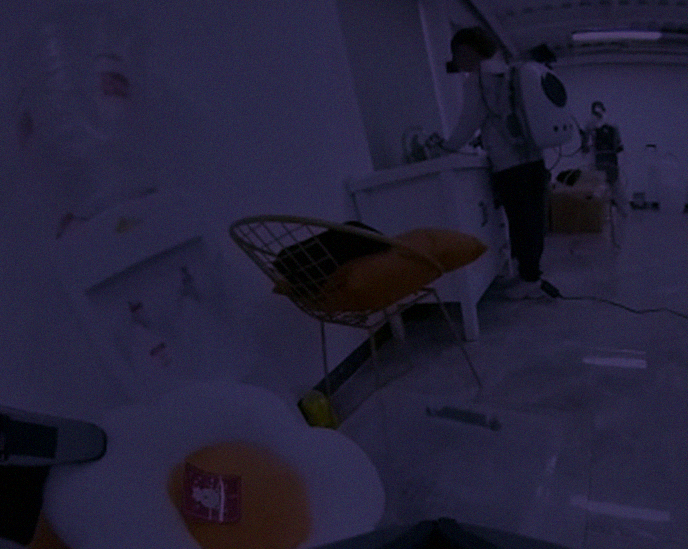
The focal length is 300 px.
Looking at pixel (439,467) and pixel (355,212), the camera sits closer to pixel (439,467).
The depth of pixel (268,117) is 1.1 m.
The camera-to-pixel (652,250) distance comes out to 1.7 m.
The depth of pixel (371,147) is 1.7 m.
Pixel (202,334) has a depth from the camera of 0.6 m.
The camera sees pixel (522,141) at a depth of 1.3 m.
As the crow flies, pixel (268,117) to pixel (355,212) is 0.5 m.
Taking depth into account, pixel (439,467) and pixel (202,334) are 0.6 m apart.
